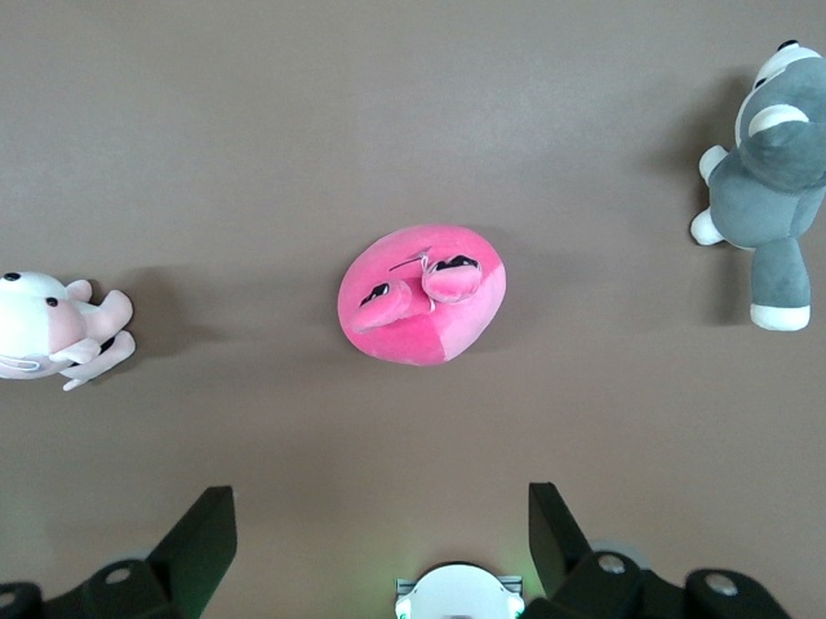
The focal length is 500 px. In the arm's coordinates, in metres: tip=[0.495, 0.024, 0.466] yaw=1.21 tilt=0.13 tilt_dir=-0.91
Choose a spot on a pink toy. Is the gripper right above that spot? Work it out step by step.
Pink toy: at (422, 293)
Where the gripper would land: (424, 299)
Offset right in the image ≈ -0.002 m
Offset up in the image ≈ 0.006 m
Image right, in the arm's axes = (cos(yaw), sin(yaw)) = (cos(1.21), sin(1.21)) = (0.353, 0.936)
Image up, in the arm's axes = (-sin(yaw), cos(yaw)) = (-0.936, 0.353)
Move = offset right · image right + offset up · image up = -0.002 · (0.353, 0.936) + 0.006 · (-0.936, 0.353) = (-0.006, 0.000) m
Goal = tip + move = (0.495, 0.024) + (-0.006, 0.000) = (0.489, 0.024) m
Length of the move = √((-0.006)² + 0.000²) = 0.006 m
Lined up (within 0.02 m)? 0.006 < 0.02, so yes
